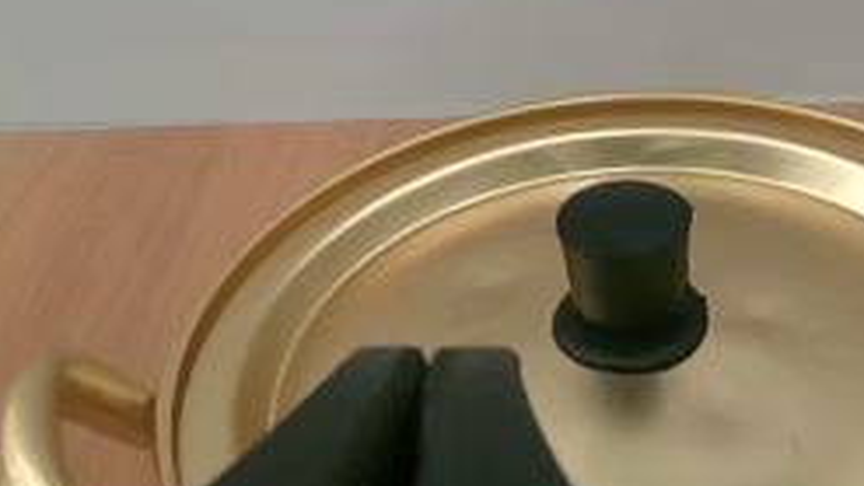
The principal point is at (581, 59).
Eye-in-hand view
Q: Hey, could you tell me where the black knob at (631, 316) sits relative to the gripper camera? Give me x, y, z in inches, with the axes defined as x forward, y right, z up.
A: 9.0, 0.3, -1.7
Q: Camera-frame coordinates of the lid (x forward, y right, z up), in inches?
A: 8.9, 1.6, -2.1
